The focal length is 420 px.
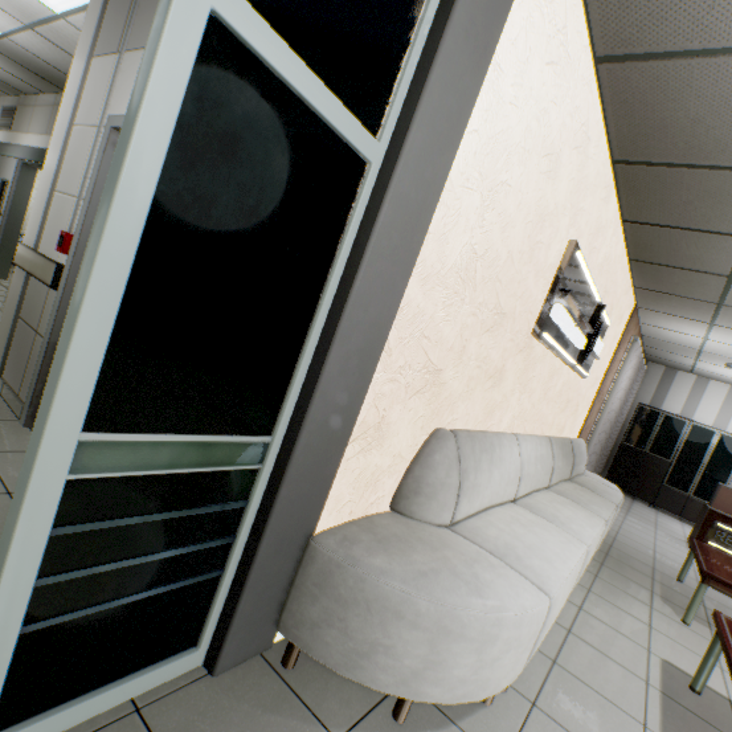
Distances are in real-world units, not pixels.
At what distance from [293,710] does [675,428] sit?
35.2 ft

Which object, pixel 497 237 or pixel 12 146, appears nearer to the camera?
pixel 497 237

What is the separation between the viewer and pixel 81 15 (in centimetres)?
435

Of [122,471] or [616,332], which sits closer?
[122,471]

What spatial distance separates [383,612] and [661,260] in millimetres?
4710

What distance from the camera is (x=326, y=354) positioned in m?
1.52

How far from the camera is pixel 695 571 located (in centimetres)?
543

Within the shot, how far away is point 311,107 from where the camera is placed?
1.26 meters

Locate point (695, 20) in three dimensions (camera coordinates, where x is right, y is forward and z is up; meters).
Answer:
(1.50, 1.92, 1.56)

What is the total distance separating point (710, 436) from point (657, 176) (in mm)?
8518

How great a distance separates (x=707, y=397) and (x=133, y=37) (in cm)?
1191

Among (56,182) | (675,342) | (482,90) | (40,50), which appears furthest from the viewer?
(675,342)

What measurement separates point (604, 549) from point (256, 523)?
197 inches

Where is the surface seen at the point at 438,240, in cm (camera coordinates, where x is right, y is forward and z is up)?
(32, 184, 54)

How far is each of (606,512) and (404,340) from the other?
357cm

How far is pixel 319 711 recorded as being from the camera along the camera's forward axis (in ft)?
5.27

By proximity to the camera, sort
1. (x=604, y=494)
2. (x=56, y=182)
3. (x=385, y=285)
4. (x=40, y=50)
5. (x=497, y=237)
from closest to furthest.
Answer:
(x=385, y=285)
(x=497, y=237)
(x=56, y=182)
(x=604, y=494)
(x=40, y=50)

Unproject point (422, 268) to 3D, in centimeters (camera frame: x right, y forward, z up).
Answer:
(25, 182, 41)

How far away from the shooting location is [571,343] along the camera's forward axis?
3.94 meters

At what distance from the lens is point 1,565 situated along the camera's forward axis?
40.6 inches

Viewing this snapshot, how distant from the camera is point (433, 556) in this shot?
178 centimetres

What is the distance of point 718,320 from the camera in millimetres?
5541

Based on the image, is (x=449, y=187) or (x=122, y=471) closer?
(x=122, y=471)
